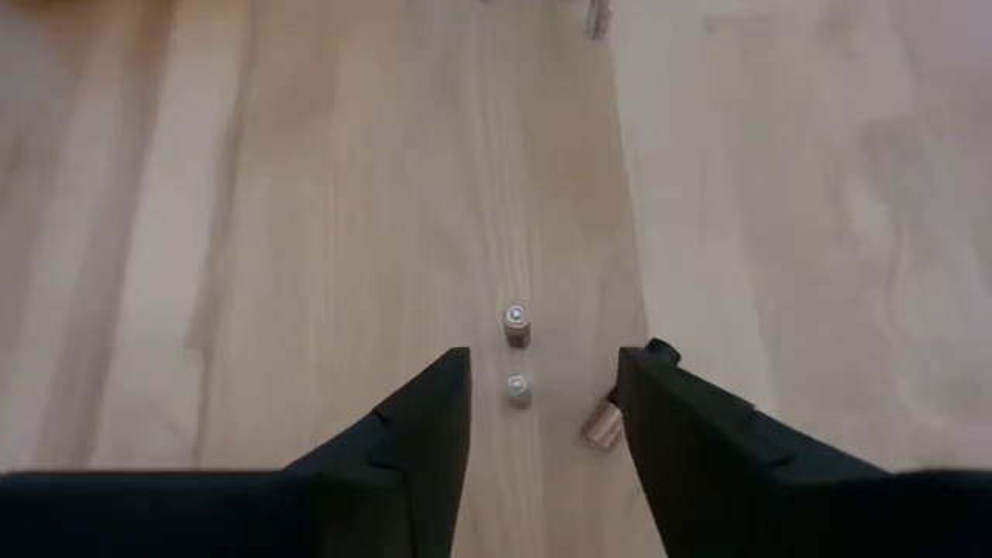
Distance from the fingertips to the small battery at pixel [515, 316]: 10 centimetres.
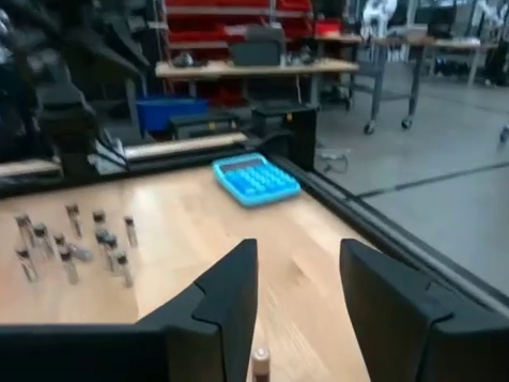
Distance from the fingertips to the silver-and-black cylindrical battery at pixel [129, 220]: 38 centimetres.
